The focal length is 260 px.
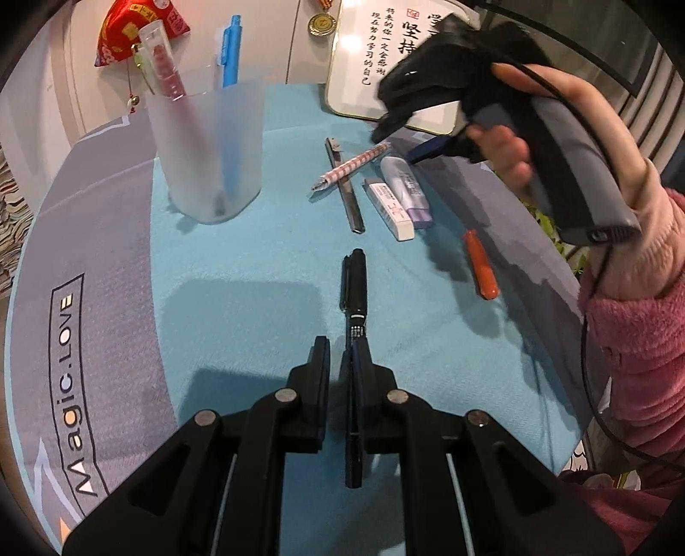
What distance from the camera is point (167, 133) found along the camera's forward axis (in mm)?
103

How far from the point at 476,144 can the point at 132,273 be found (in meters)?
0.288

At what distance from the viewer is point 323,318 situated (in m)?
0.145

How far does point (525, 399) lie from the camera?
13.8 centimetres

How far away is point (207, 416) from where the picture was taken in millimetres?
64

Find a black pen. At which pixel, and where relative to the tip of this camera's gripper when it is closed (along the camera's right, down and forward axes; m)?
(355,291), offset (0.007, -0.028, 0.019)

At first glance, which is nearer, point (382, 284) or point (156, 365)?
point (156, 365)

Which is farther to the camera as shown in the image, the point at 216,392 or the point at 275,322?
the point at 275,322

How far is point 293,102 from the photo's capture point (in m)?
0.298

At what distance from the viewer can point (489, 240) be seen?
0.218 metres

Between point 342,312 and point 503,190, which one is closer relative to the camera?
point 342,312

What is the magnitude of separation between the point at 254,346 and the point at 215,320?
2.7 centimetres

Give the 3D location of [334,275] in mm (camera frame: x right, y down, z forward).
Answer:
(-6, -2, 162)

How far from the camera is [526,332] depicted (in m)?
0.169

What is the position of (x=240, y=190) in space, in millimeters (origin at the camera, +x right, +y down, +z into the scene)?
(-70, -60, 161)

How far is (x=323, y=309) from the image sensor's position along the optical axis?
0.487ft

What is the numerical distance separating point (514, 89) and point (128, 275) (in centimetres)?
26.3

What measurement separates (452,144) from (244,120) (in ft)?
0.590
